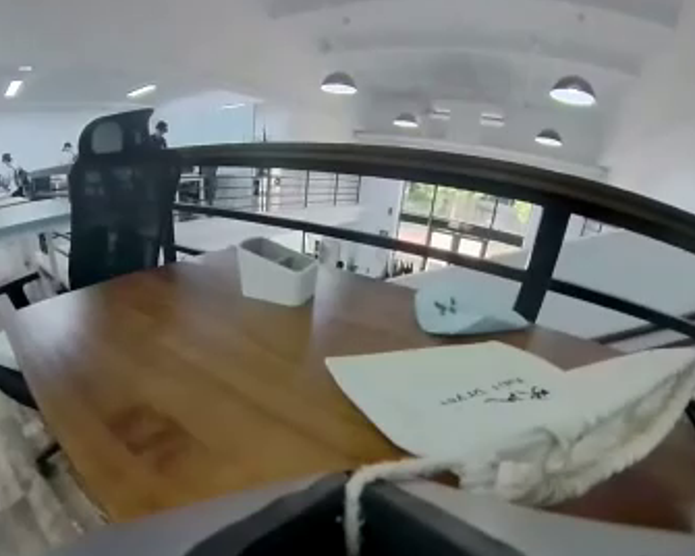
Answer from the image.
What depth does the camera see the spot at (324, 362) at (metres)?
0.359 m
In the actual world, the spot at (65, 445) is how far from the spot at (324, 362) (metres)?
0.278 m
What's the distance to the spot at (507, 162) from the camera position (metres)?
0.607 m
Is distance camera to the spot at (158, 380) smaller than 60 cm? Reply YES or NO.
YES
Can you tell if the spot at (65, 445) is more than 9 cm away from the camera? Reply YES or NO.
YES
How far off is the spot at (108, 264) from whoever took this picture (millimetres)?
947 mm
